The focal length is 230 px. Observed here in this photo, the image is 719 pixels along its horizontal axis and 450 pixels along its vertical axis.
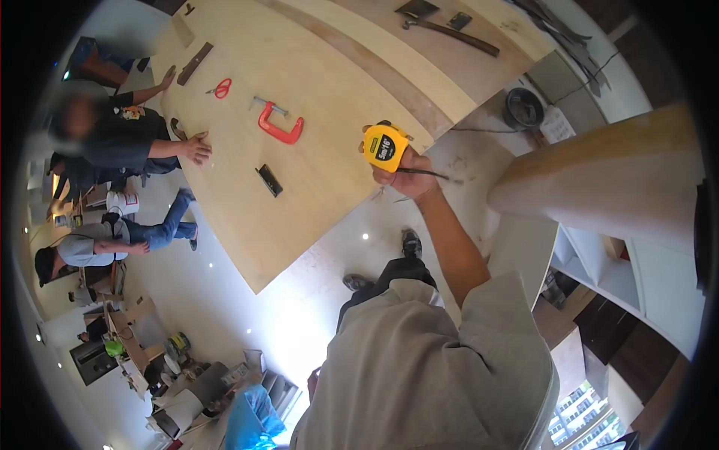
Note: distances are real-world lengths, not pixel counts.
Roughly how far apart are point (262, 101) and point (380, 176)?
562mm

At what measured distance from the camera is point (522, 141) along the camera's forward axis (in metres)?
1.170

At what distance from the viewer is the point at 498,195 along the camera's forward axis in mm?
1129

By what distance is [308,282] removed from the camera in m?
1.580

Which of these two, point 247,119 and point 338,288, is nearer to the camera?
point 247,119

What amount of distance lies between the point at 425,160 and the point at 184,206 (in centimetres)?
187.2

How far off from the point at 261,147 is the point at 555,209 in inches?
44.88

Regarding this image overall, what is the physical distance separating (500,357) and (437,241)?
26.7 centimetres

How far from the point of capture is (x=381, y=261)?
4.700 feet

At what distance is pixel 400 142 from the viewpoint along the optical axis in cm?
32.4

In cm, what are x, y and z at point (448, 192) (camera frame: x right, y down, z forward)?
(52.4, -27.0, 132.0)

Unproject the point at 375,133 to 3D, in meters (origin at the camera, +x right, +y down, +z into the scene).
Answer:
(0.019, -0.159, 0.328)

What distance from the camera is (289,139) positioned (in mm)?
627

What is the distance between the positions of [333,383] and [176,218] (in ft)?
5.999

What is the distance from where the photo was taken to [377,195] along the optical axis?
56.05 inches

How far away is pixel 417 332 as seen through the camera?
13.40 inches

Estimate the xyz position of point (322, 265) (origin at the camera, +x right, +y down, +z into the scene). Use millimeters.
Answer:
(-282, 199, 1554)

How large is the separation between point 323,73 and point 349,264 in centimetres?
116.5

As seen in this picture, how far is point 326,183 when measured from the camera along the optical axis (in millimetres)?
634
